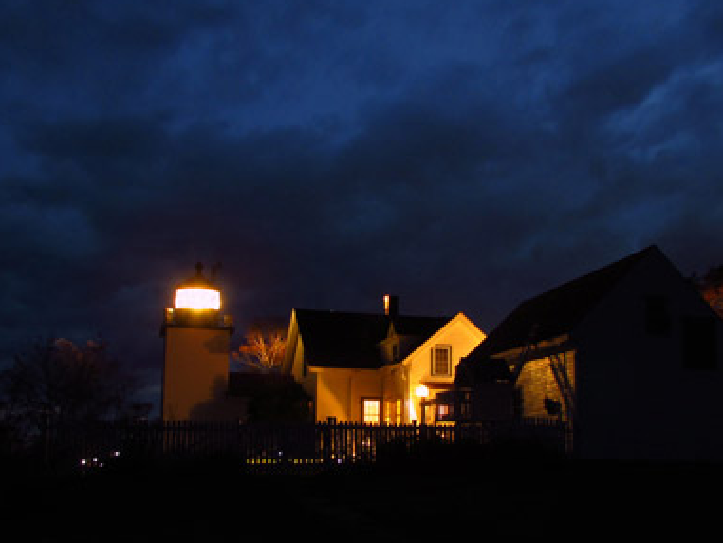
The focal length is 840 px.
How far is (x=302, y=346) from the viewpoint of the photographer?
132 ft

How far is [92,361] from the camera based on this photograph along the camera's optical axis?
46958 millimetres

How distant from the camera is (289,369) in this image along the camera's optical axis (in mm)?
44788

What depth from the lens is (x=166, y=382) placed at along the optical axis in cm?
3116

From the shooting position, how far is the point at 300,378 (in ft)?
135

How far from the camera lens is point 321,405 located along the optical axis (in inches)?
1489

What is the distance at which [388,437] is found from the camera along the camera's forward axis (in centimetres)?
2210

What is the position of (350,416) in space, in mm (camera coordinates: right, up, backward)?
(-528, -6705, -38509)

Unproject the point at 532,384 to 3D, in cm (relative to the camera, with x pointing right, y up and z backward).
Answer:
(593, -392, -2862)

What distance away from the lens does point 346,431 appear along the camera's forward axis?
869 inches

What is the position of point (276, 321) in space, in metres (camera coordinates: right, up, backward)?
(-5.27, -3.11, -52.04)

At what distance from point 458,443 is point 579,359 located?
266 inches

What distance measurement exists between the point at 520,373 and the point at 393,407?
10.3 m

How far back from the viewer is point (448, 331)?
120 feet

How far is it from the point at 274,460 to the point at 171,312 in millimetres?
11097

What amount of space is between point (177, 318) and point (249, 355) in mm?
20123
